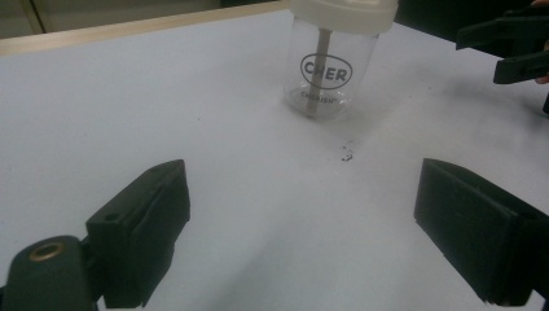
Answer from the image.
Who's closer to the camera, pixel x=201, y=95 or pixel x=382, y=284?
A) pixel x=201, y=95 B) pixel x=382, y=284
B
Pixel x=332, y=192 — depth?
A) 38.0 cm B) 20.2 cm
B
how far apart pixel x=126, y=58 and pixel x=368, y=138
A) 27.0 cm B) 76.8 cm C) 45.5 cm D) 129.6 cm
A
From where this photo was taken, how far away is pixel x=358, y=213?
A) 27.7 cm B) 19.1 cm C) 40.3 cm D) 58.6 cm
B
